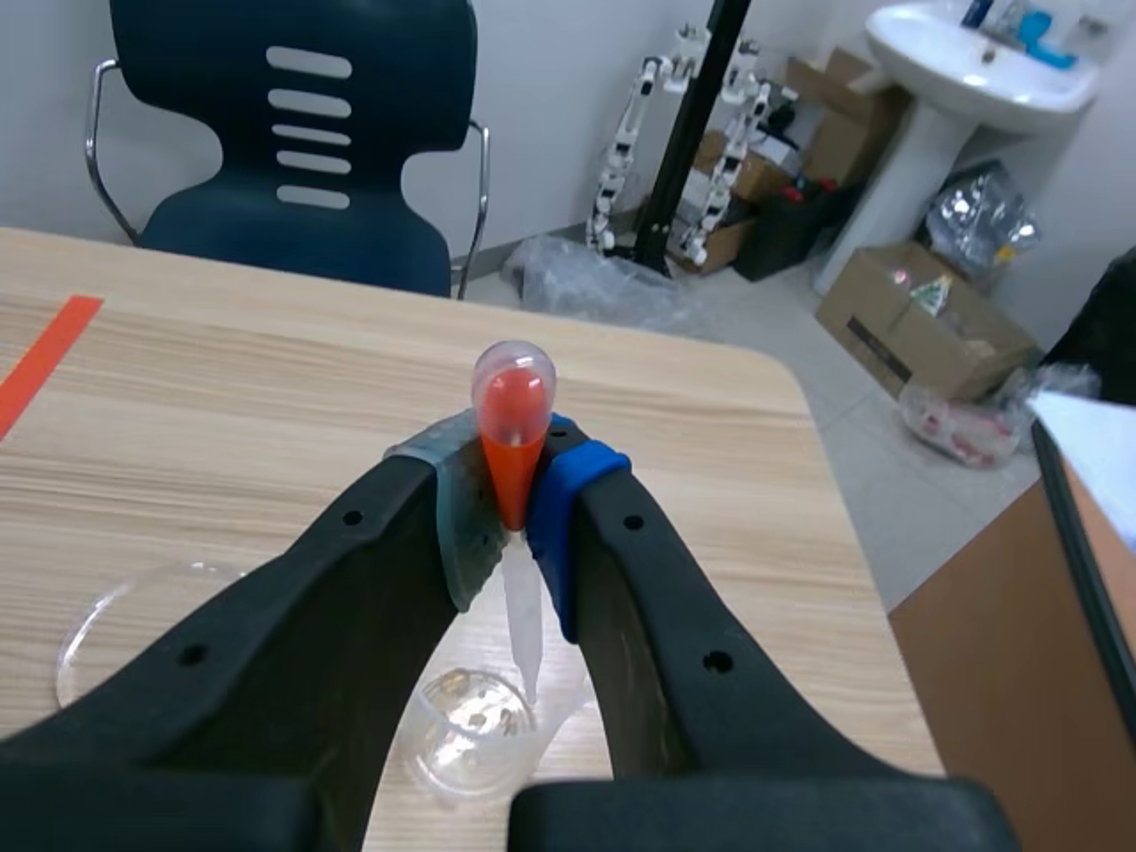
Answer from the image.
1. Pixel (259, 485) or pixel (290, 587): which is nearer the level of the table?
It's pixel (259, 485).
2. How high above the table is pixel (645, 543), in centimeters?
It's 28.0 cm up.
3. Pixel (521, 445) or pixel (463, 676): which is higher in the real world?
Pixel (521, 445) is higher.
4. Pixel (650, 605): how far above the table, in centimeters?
It's 28.4 cm up.
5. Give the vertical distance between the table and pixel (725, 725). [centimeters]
Its height is 29.1 cm.
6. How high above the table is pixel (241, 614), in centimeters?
Its height is 27.7 cm.
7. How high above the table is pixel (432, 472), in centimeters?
Its height is 26.8 cm.
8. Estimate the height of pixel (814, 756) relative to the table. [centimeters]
Its height is 29.4 cm.
